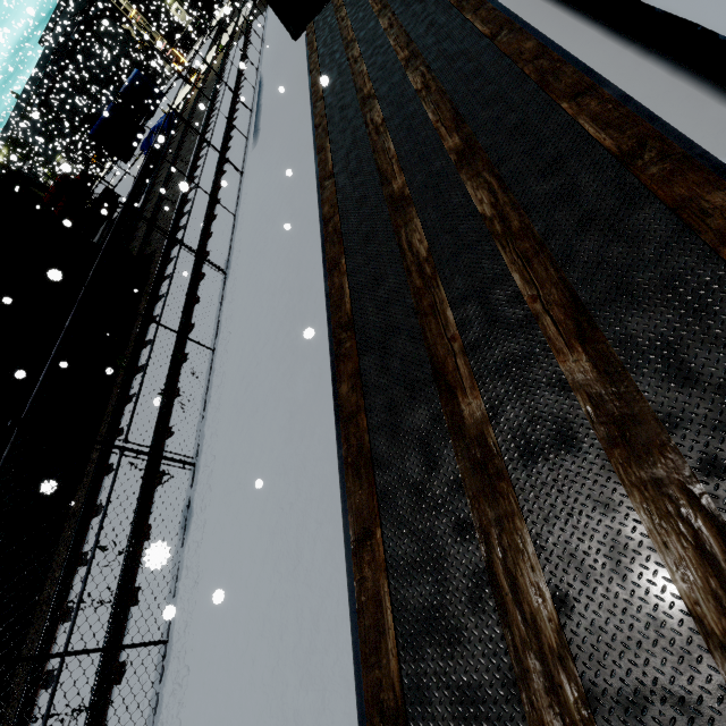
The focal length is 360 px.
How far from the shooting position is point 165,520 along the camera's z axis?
5.02 metres

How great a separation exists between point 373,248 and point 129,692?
195 inches

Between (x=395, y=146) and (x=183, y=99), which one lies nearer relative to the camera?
(x=395, y=146)

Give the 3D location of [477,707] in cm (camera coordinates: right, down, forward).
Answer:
(39, 119, 126)

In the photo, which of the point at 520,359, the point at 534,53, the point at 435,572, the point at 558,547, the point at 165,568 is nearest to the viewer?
the point at 558,547

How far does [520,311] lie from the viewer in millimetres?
1785

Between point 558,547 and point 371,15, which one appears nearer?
point 558,547

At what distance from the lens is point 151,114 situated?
23297mm

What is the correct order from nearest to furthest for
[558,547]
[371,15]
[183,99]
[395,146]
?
[558,547]
[395,146]
[371,15]
[183,99]

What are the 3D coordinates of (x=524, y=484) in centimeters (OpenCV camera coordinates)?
(65, 49, 146)

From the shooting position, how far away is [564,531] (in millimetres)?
1313

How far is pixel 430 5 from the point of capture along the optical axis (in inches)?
157

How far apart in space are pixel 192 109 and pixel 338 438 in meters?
25.1

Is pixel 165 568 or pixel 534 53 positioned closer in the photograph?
pixel 534 53

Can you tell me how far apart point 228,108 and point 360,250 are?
1621 centimetres

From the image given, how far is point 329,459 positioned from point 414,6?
535 centimetres

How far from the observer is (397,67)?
3820 mm

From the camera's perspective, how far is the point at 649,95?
3689 mm

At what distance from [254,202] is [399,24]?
530cm

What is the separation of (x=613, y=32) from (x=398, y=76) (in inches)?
114

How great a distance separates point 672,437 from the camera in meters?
1.24

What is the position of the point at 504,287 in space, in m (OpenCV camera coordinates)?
(0.74, -0.39, 1.90)

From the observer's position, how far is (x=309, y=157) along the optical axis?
8594mm
